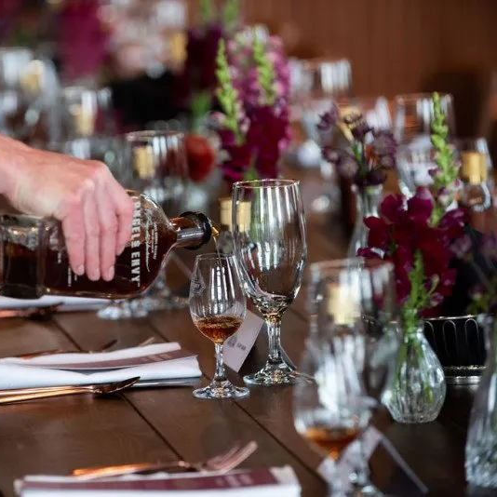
Please, the length of the tall stemmed glass seen at (270, 260) in m?

~0.19 metres

Determine the physical width of the tall stemmed glass seen at (270, 260). [m]

~0.06 metres

